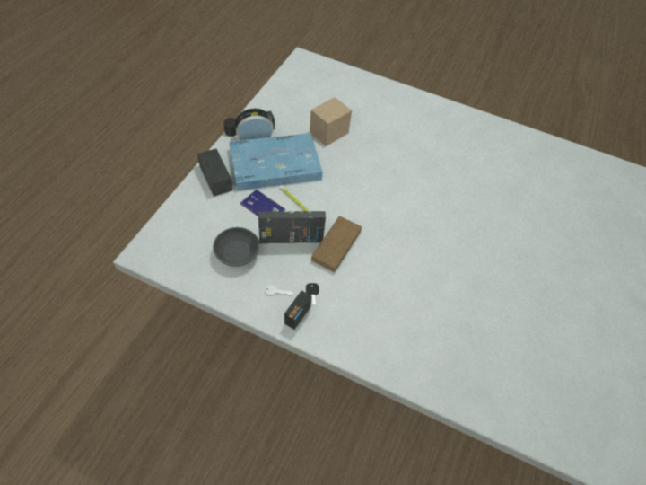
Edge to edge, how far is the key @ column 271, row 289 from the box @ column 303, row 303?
1.9 cm

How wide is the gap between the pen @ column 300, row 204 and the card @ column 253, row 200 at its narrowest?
2.7 cm

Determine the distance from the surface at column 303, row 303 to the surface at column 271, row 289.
8.7 cm

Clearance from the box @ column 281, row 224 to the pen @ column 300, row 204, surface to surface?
5.1 cm

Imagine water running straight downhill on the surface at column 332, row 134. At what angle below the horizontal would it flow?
90 degrees

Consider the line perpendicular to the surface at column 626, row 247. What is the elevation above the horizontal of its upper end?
90 degrees

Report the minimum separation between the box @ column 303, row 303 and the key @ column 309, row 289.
0.6 cm

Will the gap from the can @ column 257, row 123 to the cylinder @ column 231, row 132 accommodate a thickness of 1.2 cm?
No

